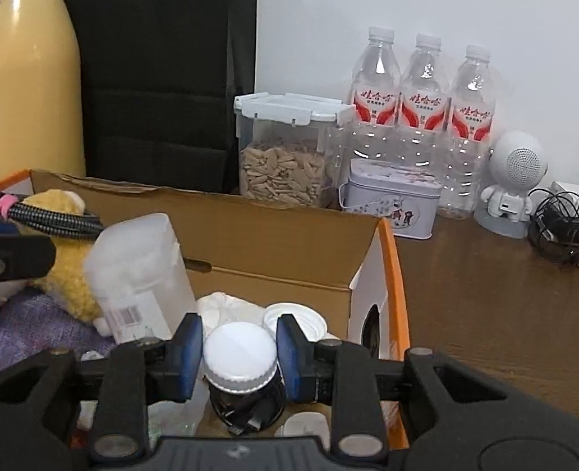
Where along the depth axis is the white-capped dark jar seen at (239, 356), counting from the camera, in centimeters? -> The white-capped dark jar seen at (239, 356) is at a depth of 12.0 cm.
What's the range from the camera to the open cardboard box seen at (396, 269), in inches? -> The estimated depth of the open cardboard box seen at (396, 269) from the camera is 9.4 in.
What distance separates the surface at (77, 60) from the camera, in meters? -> The camera is separated from the surface at (77, 60) by 0.399 m.
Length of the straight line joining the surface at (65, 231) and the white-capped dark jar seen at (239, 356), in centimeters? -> The surface at (65, 231) and the white-capped dark jar seen at (239, 356) are 15.7 cm apart.
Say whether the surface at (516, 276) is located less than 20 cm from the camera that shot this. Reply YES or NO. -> NO
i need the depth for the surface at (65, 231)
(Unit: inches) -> Relative to the camera, the surface at (65, 231) sits at a depth of 8.6 in.
